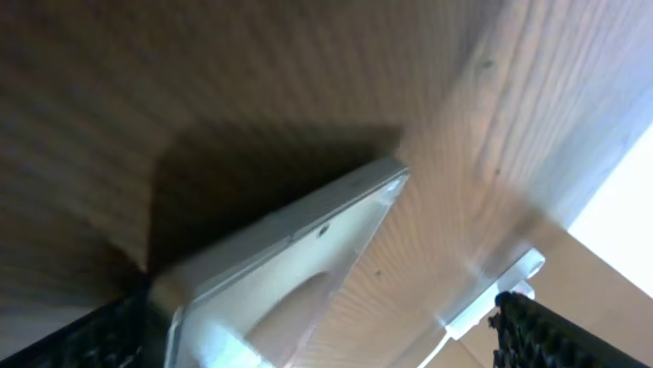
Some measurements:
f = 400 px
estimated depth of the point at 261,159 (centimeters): 8.9
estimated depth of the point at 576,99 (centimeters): 22.6
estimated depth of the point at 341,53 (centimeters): 8.2
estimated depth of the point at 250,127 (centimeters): 8.0
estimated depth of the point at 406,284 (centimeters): 27.9
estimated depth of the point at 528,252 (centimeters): 70.8
